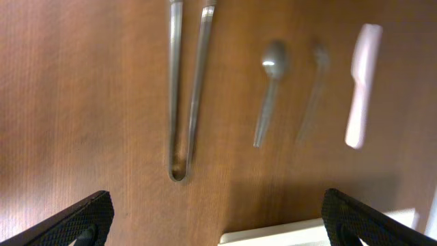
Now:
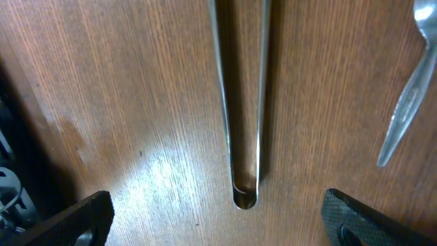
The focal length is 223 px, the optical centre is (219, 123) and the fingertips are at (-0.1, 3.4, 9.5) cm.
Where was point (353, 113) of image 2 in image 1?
[241, 111]
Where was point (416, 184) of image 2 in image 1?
[273, 159]
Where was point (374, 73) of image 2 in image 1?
[250, 90]
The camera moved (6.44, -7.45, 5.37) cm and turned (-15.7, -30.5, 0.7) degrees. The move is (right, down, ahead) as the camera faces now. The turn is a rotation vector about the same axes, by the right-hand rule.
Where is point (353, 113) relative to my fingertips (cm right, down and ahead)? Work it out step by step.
Same point in image 1: (241, 111)
Lens distortion: small
Without the rotation = (241, 111) rotated by (15.7, 30.5, -0.7) degrees = (389, 33)
Shift in y = 33 - 113 = -80 px
Pixels from centre = 33 - 123 = -90 px
Depth = (focal length * move down - pixels from centre * move ahead) / shift = (223 * (-7.45) - (-90) * 5.37) / (-80) = (-1661.35 - (-483.3)) / (-80) = -1178.05 / (-80) = 14.7 cm
Right of the camera = (x - centre x) * depth / focal length = (353 - 219) * 14.7 / 223 = 8.8 cm
Down from the camera = (y - centre y) * depth / focal length = (113 - 123) * 14.7 / 223 = -0.7 cm
Offset = (right, down, depth) - fingertips = (8.8, -0.7, 14.7) - (-0.1, 3.4, 9.5) = (8.9, -4.1, 5.2) cm
Would closing now pinch that exact spot? no
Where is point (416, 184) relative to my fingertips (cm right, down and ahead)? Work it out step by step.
Same point in image 1: (273, 159)
Lens distortion: small
Without the rotation = (273, 159) rotated by (15.7, 30.5, -0.7) degrees = (435, 96)
Shift in y = 96 - 184 = -88 px
Pixels from centre = 96 - 123 = -27 px
Depth = (focal length * move down - pixels from centre * move ahead) / shift = (223 * (-7.45) - (-27) * 5.37) / (-88) = (-1661.35 - (-144.99)) / (-88) = -1516.36 / (-88) = 17.2 cm
Right of the camera ~ 15.5 cm
Down from the camera ~ 4.8 cm
Offset = (right, down, depth) - fingertips = (15.5, 4.8, 17.2) - (-0.1, 3.4, 9.5) = (15.6, 1.4, 7.7) cm
Would closing now pinch that exact spot? no
